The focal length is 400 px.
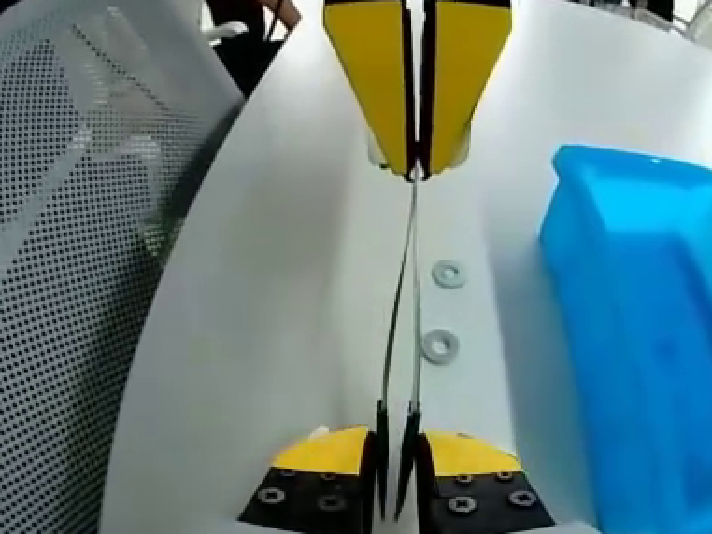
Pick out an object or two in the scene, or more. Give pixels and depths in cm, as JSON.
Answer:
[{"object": "tweezers", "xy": [419, 338], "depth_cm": 15.8}, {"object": "container", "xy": [696, 359], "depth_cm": 13.5}]

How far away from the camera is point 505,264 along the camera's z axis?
18.1 centimetres

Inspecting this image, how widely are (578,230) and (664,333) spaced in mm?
77

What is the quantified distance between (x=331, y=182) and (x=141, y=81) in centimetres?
15.2

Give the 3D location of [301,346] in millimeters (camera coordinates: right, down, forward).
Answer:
(-23, 33, 160)

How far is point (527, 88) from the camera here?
29.5cm

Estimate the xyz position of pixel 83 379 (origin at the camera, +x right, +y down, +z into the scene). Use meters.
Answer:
(-0.138, 0.057, 0.159)

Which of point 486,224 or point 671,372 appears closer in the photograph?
point 671,372

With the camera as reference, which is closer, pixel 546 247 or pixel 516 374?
pixel 516 374

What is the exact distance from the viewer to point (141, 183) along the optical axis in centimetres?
21.6

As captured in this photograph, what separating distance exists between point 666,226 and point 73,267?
1.062ft

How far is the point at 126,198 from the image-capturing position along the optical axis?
0.670ft

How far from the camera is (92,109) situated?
7.27 inches

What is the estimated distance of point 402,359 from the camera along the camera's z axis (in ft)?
0.507

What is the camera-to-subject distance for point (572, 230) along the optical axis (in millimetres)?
145

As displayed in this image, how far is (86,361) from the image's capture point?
0.164 meters

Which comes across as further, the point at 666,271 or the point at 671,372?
the point at 666,271

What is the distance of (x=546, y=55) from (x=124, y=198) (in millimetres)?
422
